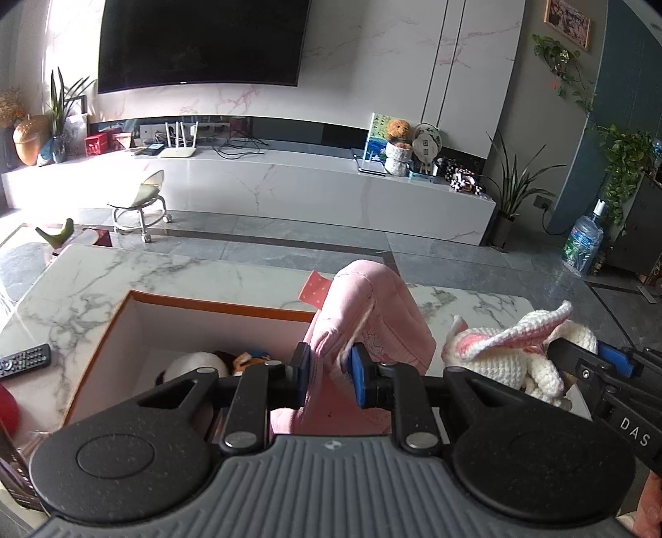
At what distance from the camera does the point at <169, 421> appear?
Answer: 0.061 meters.
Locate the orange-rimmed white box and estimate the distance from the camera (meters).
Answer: <215, 306>, 0.354 meters
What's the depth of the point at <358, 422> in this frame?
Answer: 0.160 meters.
